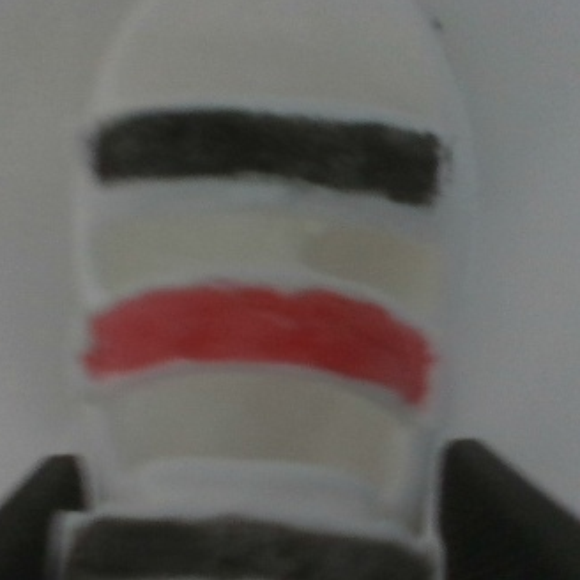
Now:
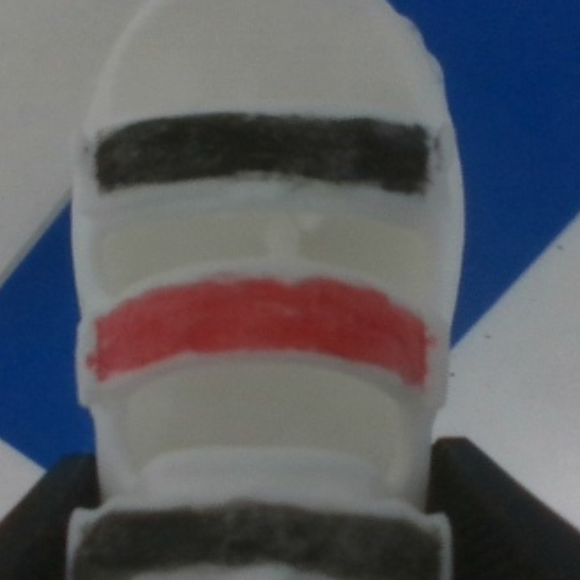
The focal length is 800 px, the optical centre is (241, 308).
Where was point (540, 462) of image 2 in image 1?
out of view
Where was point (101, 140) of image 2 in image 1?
moved
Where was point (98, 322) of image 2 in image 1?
moved
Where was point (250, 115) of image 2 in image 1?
moved
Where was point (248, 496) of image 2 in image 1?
moved
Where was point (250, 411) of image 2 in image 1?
moved
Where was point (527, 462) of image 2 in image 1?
out of view
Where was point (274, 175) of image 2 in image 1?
moved
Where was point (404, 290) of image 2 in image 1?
moved
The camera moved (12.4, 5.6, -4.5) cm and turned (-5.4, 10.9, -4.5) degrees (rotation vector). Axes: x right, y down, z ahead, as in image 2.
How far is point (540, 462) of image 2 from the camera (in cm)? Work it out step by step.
Same point in image 1: out of view, so can't triangulate
Depth by eye ~ 21.8 cm
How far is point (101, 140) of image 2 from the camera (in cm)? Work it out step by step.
Same point in image 1: it moved, so can't triangulate
Depth by eye ~ 9.2 cm
